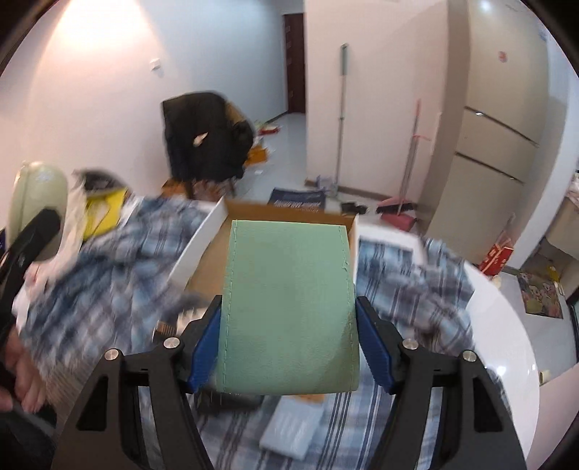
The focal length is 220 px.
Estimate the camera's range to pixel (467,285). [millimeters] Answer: 244 millimeters
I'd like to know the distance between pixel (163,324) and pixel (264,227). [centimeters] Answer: 21.6 centimeters
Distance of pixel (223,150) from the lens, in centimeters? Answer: 131.7 centimeters
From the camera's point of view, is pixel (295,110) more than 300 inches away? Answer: no
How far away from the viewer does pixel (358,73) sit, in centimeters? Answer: 107.8 centimeters
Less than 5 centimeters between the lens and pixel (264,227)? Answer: no
